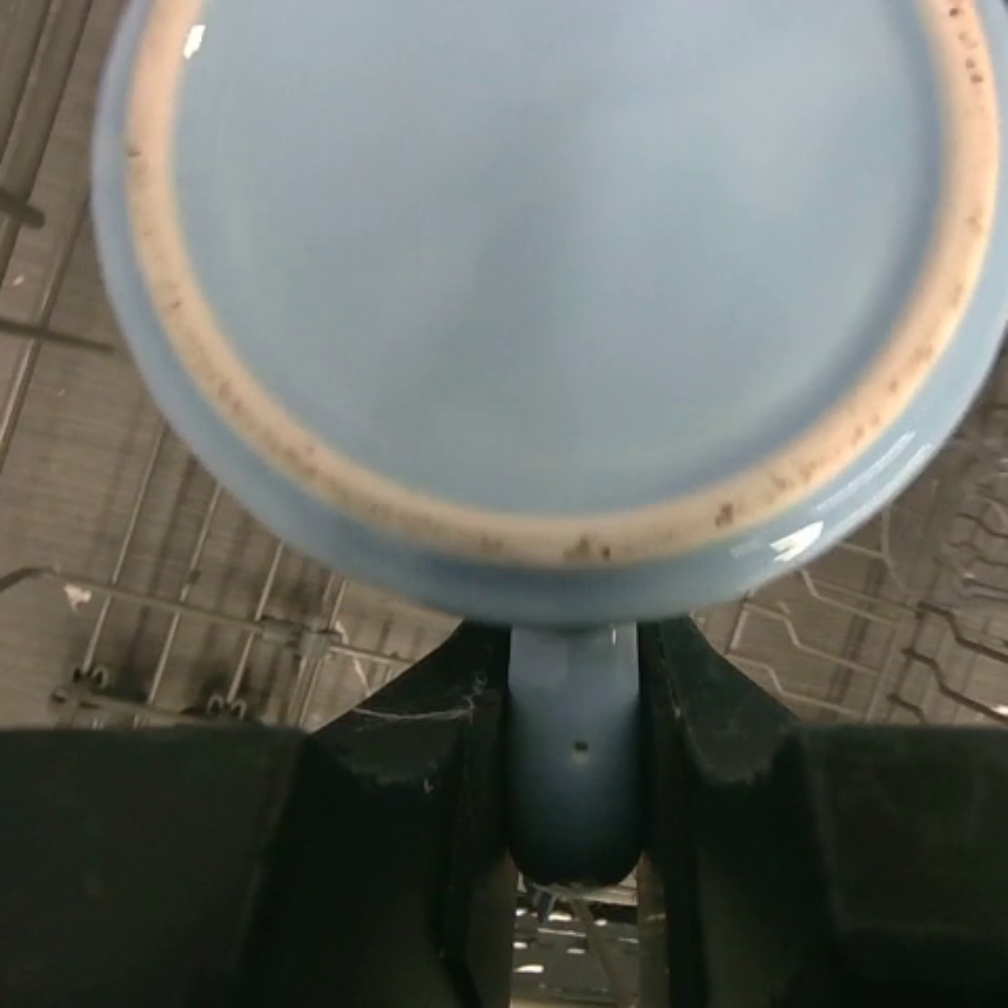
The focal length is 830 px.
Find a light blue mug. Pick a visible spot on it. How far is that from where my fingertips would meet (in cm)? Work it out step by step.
Where the fingertips would meet: pixel (577, 601), depth ≈ 14.9 cm
Light blue mug: pixel (549, 253), depth ≈ 8.3 cm
Forward = object depth − fingertip depth = 8.3 − 14.9 = -6.6 cm
Right of the fingertips ≈ -0.2 cm
Down from the fingertips ≈ -4.3 cm
Distance = √(forward² + right² + down²) = √((-6.6)² + (-0.2)² + (-4.3)²) = 7.9 cm
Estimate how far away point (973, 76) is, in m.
0.082
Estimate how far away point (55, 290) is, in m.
0.326
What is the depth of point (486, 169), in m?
0.084
